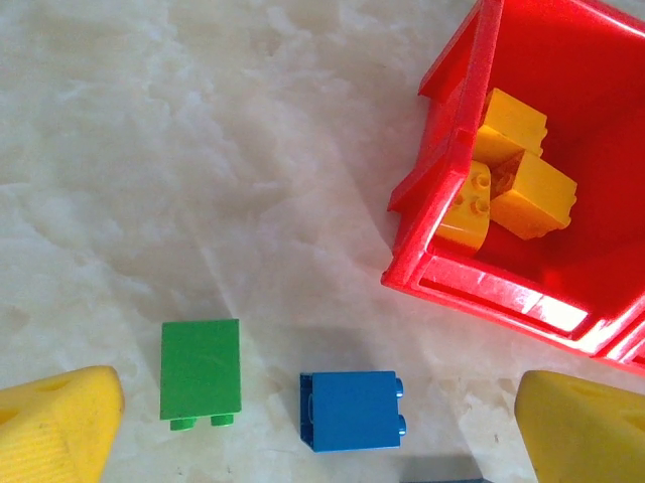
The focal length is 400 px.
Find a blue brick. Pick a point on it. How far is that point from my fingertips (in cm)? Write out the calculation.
Where the fingertips would meet: at (319, 389), depth ≈ 9.4 cm
Blue brick: at (353, 409), depth ≈ 17.0 cm
Forward = object depth − fingertip depth = 17.0 − 9.4 = 7.6 cm
Right of the fingertips ≈ 1.5 cm
Down from the fingertips ≈ 3.6 cm
Distance = √(forward² + right² + down²) = √(7.6² + 1.5² + 3.6²) = 8.5 cm
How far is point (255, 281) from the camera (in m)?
0.209
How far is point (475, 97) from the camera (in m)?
0.174
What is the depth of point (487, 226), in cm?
22.3
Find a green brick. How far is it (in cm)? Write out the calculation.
Pixel: (200, 382)
Edges: (200, 321), (200, 418)
Size in pixels = 418 − 321 = 97 px
Real size ≈ 3.8 cm
Depth = focal length × real size ÷ size in pixels = 400 × 3.8 ÷ 97 = 15.7 cm
